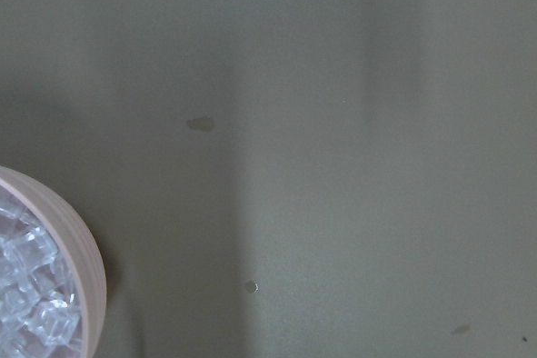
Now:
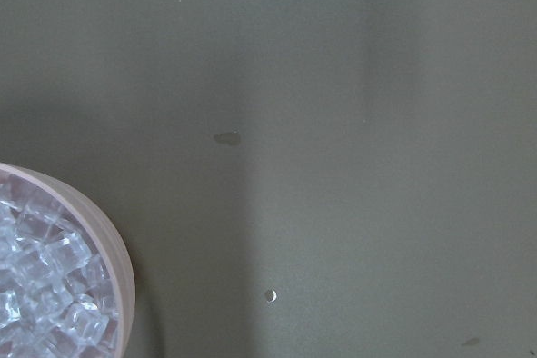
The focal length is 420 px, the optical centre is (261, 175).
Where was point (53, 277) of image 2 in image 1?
[18, 274]
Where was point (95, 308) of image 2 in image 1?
[65, 306]
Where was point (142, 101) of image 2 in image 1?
[109, 86]
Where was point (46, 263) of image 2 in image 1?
[10, 260]
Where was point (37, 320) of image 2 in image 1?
[3, 320]
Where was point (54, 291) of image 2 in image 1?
[21, 289]
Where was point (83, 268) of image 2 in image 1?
[51, 264]
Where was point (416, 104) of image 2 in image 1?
[399, 82]
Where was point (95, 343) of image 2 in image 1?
[66, 342]
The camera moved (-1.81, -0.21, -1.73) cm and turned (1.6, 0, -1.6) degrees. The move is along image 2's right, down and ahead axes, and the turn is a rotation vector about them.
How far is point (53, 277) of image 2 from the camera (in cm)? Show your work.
Same point in image 1: (18, 274)
Lens distortion: small
Without the rotation = (18, 274) rotated by (-1.6, 0, 1.6) degrees = (13, 280)
Shift in x = 13 − 53 = -40 px
Pixels from centre = 13 − 261 = -248 px
Depth = (focal length × move right − pixels from centre × move ahead) / shift = (420 × (-1.81) − (-248) × (-1.73)) / (-40) = (-760.2 − 429.04) / (-40) = -1189.24 / (-40) = 29.7 cm
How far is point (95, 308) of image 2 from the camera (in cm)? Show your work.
Same point in image 1: (65, 306)
Lens distortion: small
Without the rotation = (65, 306) rotated by (-1.6, 0, 1.6) degrees = (59, 313)
Shift in x = 59 − 95 = -36 px
Pixels from centre = 59 − 261 = -202 px
Depth = (focal length × move right − pixels from centre × move ahead) / shift = (420 × (-1.81) − (-202) × (-1.73)) / (-36) = (-760.2 − 349.46) / (-36) = -1109.66 / (-36) = 30.8 cm
